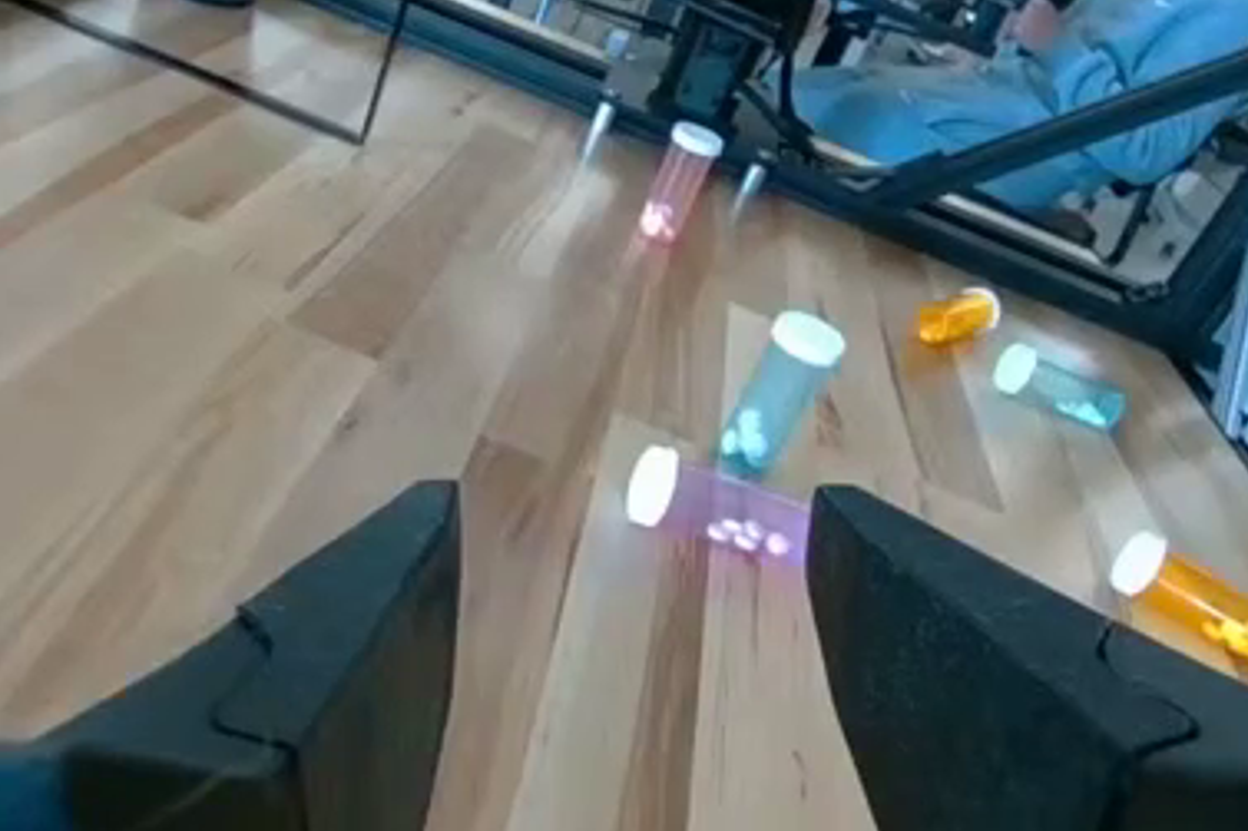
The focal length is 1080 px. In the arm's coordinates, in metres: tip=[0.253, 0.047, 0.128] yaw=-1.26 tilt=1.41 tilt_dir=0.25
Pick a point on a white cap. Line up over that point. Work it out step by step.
White cap: pixel (802, 336)
Going straight down, the gripper lands: below the image
Gap right in the image ≈ 0.114 m
Gap up in the image ≈ 0.256 m
Image right, in the arm's axes = (cos(yaw), sin(yaw)) = (cos(-1.26), sin(-1.26)) = (0.306, -0.952)
Image up, in the arm's axes = (-sin(yaw), cos(yaw)) = (0.952, 0.306)
Move = gap right · image right + gap up · image up = 0.114 · (0.306, -0.952) + 0.256 · (0.952, 0.306) = (0.279, -0.030) m
Goal = tip + move = (0.253, 0.047) + (0.279, -0.030) = (0.532, 0.017) m
Length of the move = √(0.279² + (-0.030)²) = 0.281 m
Lined up already (within 0.02 m)? 0.281 ≥ 0.02, so no
